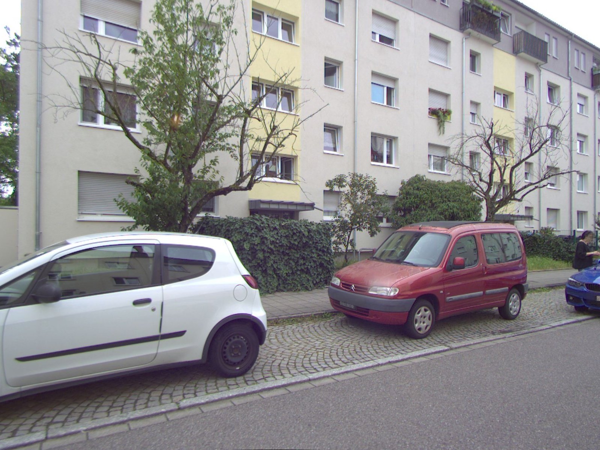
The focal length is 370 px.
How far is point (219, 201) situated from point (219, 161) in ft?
4.53

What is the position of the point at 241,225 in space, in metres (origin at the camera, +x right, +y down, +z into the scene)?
(-1.33, 0.01, 8.28)

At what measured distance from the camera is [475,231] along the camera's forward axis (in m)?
6.69

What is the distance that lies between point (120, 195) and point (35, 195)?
228cm

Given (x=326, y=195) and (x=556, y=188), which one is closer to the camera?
(x=326, y=195)

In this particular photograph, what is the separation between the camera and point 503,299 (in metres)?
7.11

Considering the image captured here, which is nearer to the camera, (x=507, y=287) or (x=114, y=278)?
(x=114, y=278)

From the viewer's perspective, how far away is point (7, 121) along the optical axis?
98.2ft

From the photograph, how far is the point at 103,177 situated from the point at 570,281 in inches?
497

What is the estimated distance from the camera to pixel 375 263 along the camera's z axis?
6.19 metres

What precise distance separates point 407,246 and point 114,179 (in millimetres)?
9104

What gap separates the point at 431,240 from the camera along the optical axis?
8.04m

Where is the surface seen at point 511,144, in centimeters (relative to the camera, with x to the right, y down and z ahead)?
(1309, -479, 2378)

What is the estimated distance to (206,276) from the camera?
381 centimetres

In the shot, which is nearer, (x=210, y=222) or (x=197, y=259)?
(x=197, y=259)

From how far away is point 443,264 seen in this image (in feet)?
19.9

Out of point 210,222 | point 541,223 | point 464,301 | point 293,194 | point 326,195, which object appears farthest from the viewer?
point 541,223

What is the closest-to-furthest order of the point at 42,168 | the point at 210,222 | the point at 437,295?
the point at 437,295
the point at 210,222
the point at 42,168

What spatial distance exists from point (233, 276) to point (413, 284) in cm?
290

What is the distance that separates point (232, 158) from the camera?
13449mm

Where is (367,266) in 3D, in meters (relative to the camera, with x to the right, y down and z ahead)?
(1.10, 0.66, 6.12)

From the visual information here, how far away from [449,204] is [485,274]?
8955 millimetres

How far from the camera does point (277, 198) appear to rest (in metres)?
14.5
